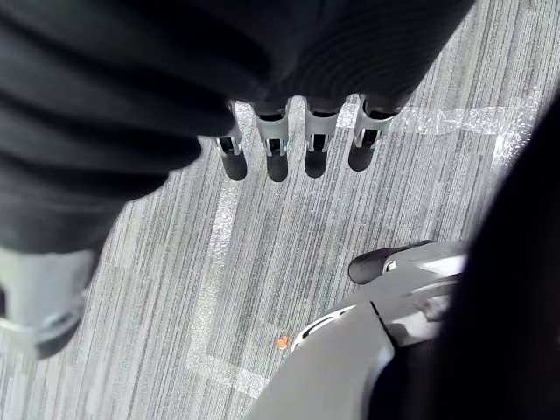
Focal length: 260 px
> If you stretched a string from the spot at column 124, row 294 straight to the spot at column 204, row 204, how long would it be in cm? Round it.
32
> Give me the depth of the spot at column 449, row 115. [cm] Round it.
50
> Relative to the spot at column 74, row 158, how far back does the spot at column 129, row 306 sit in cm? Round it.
61
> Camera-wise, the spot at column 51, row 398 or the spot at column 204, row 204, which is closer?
spot at column 204, row 204
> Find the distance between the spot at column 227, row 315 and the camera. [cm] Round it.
61
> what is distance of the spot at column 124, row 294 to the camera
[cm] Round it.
67
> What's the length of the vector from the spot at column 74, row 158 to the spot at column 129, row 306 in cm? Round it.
73
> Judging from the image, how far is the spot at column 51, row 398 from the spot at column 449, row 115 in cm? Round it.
121
